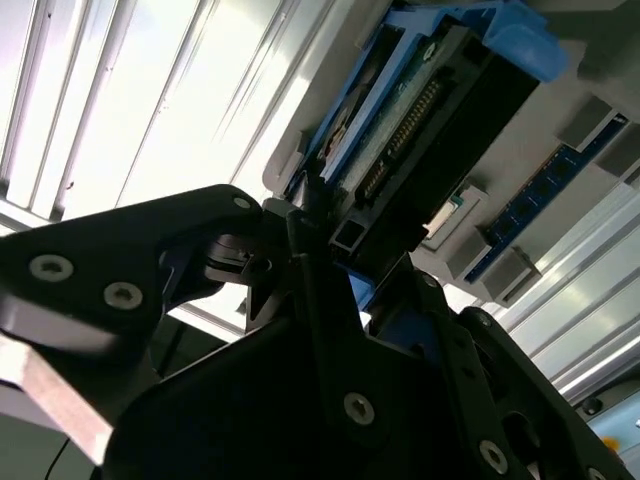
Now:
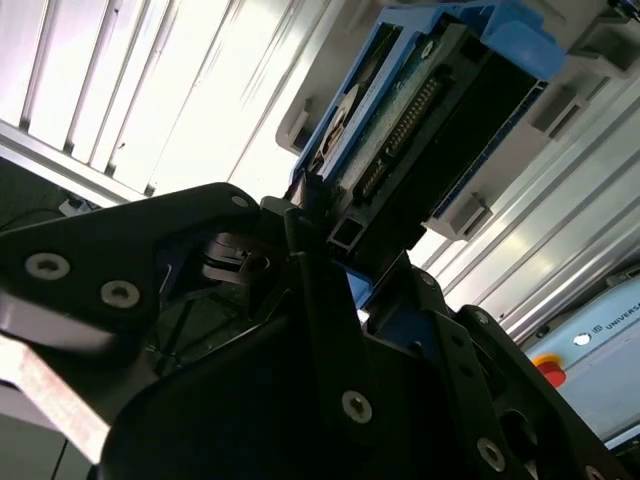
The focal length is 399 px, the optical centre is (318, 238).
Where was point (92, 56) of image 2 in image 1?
[22, 74]
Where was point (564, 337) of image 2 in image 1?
[622, 419]
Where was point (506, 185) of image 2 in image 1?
[559, 238]
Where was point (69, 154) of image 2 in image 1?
[4, 197]
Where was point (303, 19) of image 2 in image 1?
[299, 26]
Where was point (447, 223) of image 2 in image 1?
[481, 282]
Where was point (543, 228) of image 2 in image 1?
[600, 286]
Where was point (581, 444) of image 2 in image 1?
on the gripper
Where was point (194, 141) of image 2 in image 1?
[160, 181]
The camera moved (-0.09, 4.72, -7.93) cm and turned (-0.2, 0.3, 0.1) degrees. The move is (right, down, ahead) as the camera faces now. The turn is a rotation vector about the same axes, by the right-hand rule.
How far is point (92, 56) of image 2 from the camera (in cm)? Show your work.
Same point in image 1: (22, 74)
Lens distortion: small
Corrected for the turn = (22, 74) rotated by (0.2, -0.3, -0.1) degrees = (18, 72)
Disparity in x = 18 - 92 = -74 px
Pixels from centre = 18 - 318 = -300 px
Depth = (focal length * move right - pixels from centre * move ahead) / disparity = (399 * (-0.09) - (-300) * (-7.93)) / (-74) = (-35.91 - 2379) / (-74) = -2414.91 / (-74) = 32.6 cm
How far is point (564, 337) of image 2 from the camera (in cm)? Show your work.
Same point in image 1: (622, 419)
Lens distortion: small
Corrected for the turn = (622, 419) rotated by (0.2, -0.3, -0.1) degrees = (619, 416)
Disparity in y = 416 - 337 = 79 px
Pixels from centre = 416 - 238 = 178 px
Depth = (focal length * move down - pixels from centre * move ahead) / disparity = (399 * 4.72 - 178 * (-7.93)) / 79 = (1883.28 - (-1411.54)) / 79 = 3294.82 / 79 = 41.7 cm
